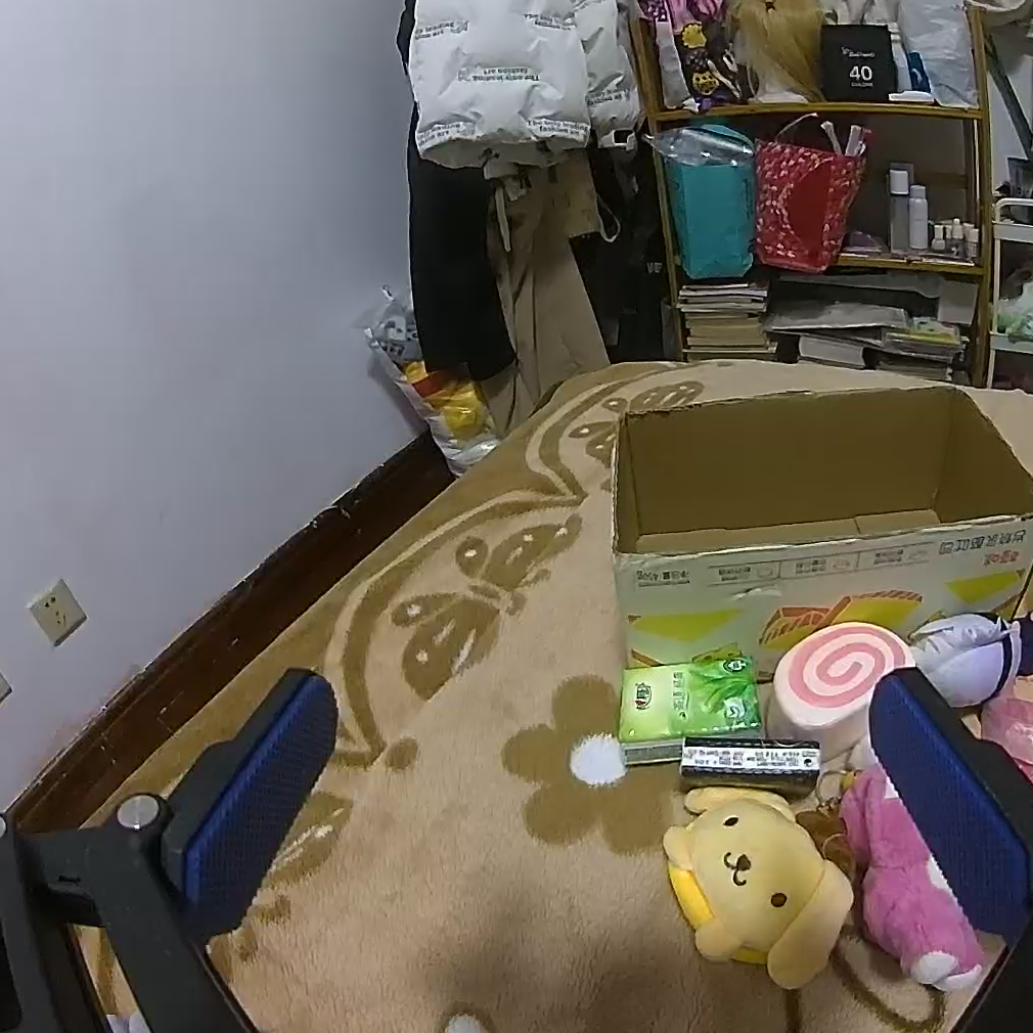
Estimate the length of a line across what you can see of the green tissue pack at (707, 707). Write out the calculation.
Real span ≈ 7.3 cm
Edges: (620, 719), (758, 701)
Apparent span = √((758 - 620)² + (719 - 701)²) = 139 px
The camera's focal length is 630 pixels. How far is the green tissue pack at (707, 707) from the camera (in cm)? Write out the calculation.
Depth = focal length × real span / apparent span = 630 × 7.3 / 139 = 33.1 cm
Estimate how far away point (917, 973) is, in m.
0.169
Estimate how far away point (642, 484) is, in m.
0.448
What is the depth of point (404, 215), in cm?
132.4
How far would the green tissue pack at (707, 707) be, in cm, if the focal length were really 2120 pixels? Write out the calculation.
Depth = focal length × real span / apparent span = 2120 × 7.3 / 139 = 111.3 cm
